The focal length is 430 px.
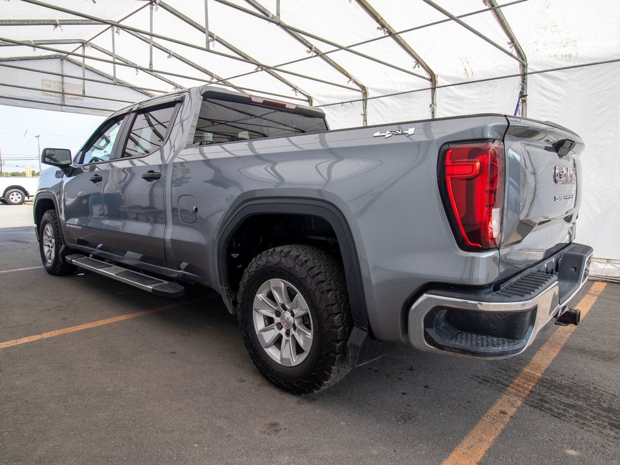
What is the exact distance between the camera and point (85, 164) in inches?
177

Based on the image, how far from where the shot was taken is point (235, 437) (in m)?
2.15

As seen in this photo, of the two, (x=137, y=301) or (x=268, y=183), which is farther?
(x=137, y=301)

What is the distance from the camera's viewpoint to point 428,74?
865 cm

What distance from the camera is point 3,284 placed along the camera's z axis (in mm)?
5070

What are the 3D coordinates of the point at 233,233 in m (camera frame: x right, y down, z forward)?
(-0.49, 0.01, 2.77)

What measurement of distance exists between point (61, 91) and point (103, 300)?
34.7 feet

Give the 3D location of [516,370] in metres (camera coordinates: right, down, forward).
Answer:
(1.41, 0.95, 2.94)

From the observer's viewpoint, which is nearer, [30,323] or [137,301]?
[30,323]

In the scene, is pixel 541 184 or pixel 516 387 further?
pixel 516 387

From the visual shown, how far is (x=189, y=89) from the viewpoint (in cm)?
341

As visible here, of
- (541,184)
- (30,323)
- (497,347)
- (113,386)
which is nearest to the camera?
(497,347)

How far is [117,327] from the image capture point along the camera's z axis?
3680 millimetres

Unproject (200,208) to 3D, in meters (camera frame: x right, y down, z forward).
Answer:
(-0.76, -0.17, 2.98)

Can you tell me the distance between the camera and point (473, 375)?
114 inches

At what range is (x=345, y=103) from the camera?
1052cm

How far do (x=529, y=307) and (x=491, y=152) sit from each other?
68 centimetres

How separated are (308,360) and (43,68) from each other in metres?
13.2

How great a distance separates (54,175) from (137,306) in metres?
2.13

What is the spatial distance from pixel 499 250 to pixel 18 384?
2864mm

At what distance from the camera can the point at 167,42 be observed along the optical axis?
10.4 meters

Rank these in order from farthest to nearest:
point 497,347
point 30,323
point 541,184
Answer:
point 30,323 > point 541,184 > point 497,347

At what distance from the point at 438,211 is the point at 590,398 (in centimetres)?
171
